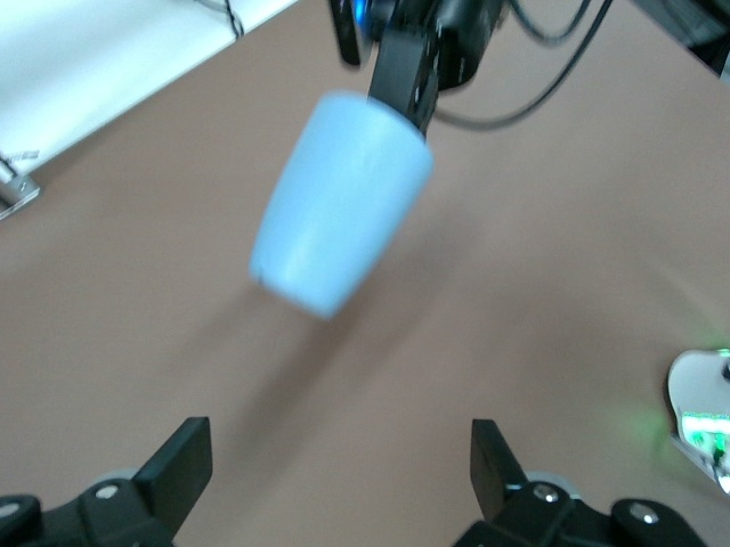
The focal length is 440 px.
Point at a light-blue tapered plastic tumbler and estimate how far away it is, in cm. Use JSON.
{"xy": [356, 173], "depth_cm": 29.2}
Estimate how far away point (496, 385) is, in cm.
66.5
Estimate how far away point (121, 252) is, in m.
0.62
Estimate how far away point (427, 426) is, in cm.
62.9
